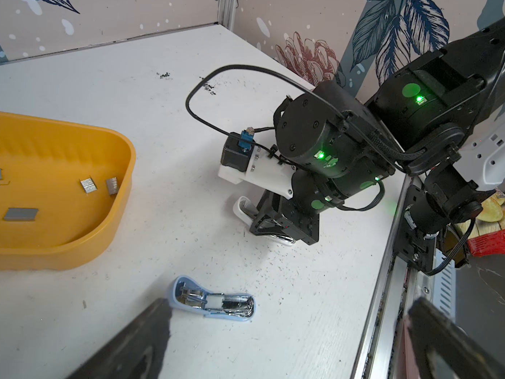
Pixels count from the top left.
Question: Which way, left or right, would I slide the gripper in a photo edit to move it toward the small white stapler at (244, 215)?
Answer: left

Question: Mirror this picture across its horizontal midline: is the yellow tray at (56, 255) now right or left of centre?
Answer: left

